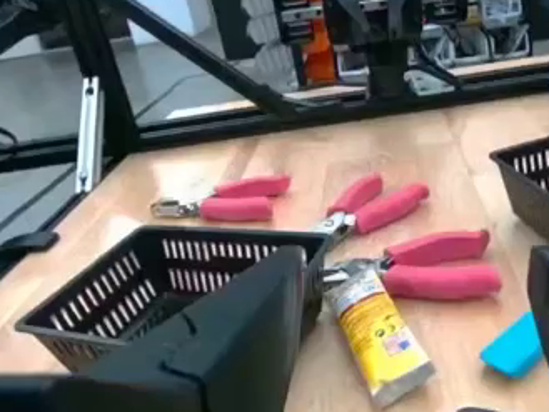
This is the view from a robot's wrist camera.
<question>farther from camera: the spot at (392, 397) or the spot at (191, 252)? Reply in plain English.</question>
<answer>The spot at (191, 252) is the farther one.</answer>
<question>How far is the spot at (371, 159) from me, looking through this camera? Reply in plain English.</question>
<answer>Estimated at 22.7 inches.</answer>
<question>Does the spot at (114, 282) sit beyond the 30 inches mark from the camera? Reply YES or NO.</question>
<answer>NO</answer>
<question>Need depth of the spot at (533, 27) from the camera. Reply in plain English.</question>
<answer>Looks like 70.6 inches.</answer>
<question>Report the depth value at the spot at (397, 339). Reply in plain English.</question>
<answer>Looks like 11.6 inches.</answer>
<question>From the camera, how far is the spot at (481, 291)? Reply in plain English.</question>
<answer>Maybe 12.9 inches.</answer>
